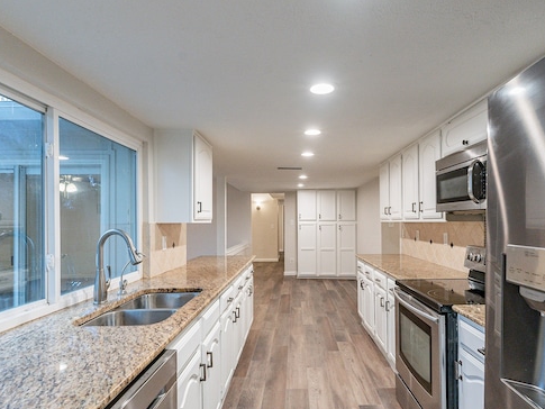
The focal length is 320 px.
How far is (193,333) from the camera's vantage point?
5.49 feet

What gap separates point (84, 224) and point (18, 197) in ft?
1.85

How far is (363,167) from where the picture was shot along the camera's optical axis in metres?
4.82

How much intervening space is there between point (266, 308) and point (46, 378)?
13.9 feet

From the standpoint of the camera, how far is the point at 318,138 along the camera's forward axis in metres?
3.20

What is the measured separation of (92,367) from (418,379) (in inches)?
74.5

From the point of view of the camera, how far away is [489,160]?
917mm

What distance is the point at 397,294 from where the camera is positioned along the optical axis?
2.42m

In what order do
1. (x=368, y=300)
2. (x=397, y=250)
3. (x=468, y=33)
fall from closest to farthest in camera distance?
(x=468, y=33), (x=368, y=300), (x=397, y=250)

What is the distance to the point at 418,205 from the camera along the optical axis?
3027mm

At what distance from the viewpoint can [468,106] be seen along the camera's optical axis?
223cm

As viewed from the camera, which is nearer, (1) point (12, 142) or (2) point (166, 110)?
(1) point (12, 142)

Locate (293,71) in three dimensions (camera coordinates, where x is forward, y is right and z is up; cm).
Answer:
(178, 12, 73)

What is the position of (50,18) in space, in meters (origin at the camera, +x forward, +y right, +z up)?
(1.38, -0.89, 0.74)

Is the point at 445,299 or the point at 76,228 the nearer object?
the point at 445,299

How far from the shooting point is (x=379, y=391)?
8.22 ft

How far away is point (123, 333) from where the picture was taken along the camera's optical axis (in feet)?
4.72

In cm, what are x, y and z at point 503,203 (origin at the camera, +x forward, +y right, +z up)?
(84, 64, 0)

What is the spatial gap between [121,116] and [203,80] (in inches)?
36.5

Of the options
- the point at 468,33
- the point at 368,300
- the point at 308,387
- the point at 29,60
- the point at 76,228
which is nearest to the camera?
the point at 468,33

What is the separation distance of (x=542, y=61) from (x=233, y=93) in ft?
5.45

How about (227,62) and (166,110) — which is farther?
(166,110)

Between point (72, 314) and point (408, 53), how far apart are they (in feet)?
7.28
